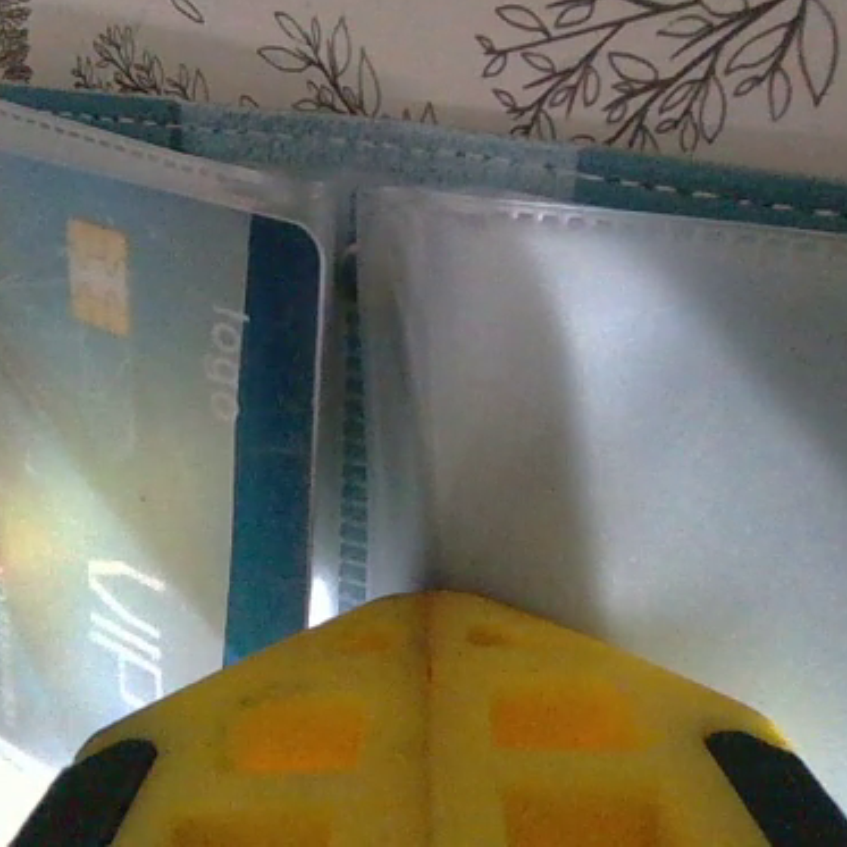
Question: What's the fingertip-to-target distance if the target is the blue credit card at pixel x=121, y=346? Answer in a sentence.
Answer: From the end effector fingertips to the blue credit card at pixel x=121, y=346 it is 4.4 cm.

